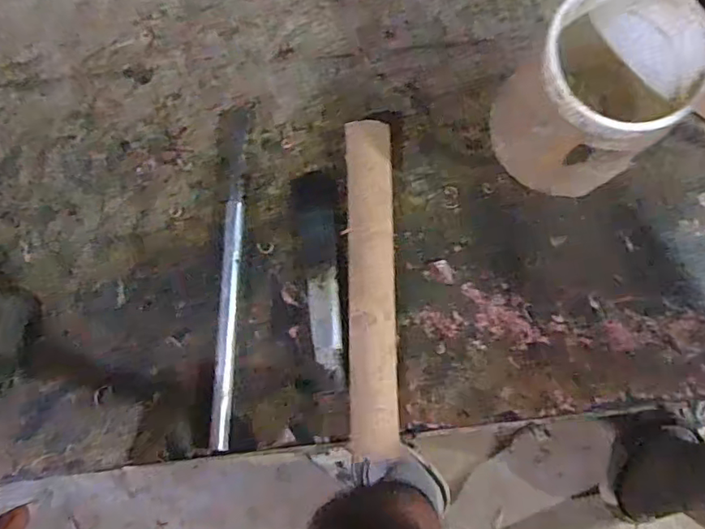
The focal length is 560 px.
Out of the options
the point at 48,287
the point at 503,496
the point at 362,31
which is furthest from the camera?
the point at 503,496

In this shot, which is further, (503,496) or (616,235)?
(503,496)

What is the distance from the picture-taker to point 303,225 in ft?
1.32

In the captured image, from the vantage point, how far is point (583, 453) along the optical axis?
86.7 centimetres

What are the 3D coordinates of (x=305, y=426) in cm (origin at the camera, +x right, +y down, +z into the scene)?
(-3.1, 10.8, 37.3)

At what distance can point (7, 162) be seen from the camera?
0.41 meters

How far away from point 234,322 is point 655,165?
1.072 feet

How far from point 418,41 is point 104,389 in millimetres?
348

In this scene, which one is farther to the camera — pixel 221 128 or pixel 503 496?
pixel 503 496

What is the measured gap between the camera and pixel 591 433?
870 millimetres

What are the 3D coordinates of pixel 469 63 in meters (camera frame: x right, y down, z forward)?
(0.091, -0.157, 0.436)

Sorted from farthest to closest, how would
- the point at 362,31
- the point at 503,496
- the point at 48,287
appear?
the point at 503,496
the point at 362,31
the point at 48,287

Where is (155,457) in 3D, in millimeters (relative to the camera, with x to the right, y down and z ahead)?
(-130, 127, 369)

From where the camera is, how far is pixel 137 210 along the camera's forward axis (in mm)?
402

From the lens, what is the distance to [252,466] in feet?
2.80

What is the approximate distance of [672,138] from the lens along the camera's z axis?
1.369 feet

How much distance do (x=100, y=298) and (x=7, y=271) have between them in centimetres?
6.6

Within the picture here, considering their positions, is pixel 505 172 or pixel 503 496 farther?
pixel 503 496

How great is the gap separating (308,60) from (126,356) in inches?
10.18

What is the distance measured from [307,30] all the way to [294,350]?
0.25 meters

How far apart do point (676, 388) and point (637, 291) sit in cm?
7.0

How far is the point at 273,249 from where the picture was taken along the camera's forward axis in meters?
0.40

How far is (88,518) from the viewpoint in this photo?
81.8cm
